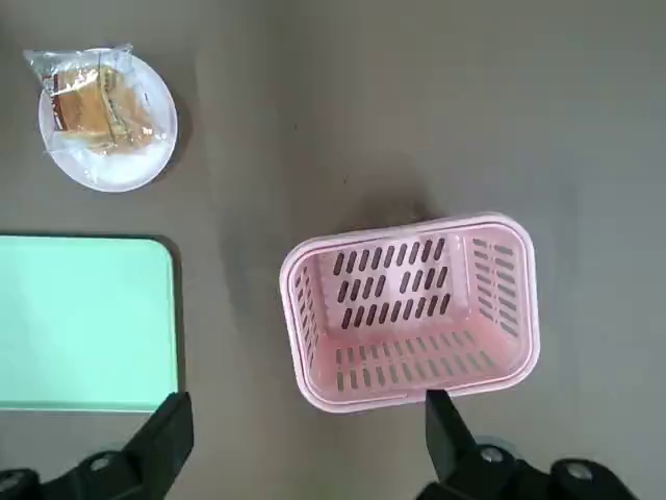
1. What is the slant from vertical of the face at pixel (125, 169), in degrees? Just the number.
84
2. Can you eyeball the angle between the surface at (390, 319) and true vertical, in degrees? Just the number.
89
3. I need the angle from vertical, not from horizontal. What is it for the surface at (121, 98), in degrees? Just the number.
4
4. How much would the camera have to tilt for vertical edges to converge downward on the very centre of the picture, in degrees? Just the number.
9
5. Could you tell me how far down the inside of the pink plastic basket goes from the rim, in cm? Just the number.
14.8
